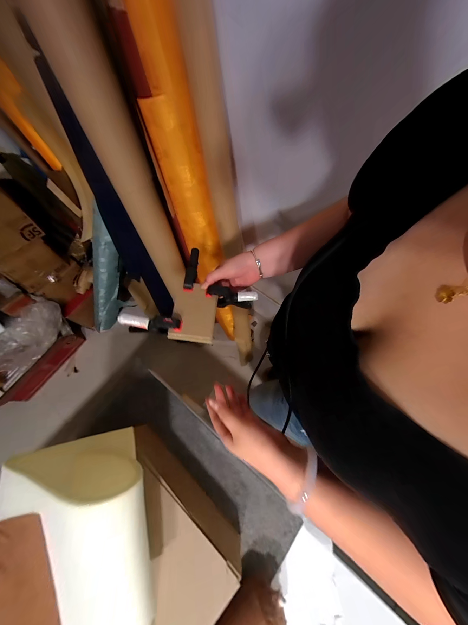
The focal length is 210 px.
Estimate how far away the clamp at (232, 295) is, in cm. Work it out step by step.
Endpoints: (208, 288), (256, 300)
True span ≈ 11.1 cm
Span in the image = √((256 - 208)² + (300 - 288)²) = 49 px
Distance = focal length · true span / span in the image = 210 · 11.1 / 49 = 47.6 cm
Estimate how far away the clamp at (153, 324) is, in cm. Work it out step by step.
Endpoints: (117, 320), (181, 325)
True span ≈ 12.0 cm
Span in the image = √((181 - 117)² + (325 - 320)²) = 64 px
Distance = focal length · true span / span in the image = 210 · 12.0 / 64 = 39.4 cm
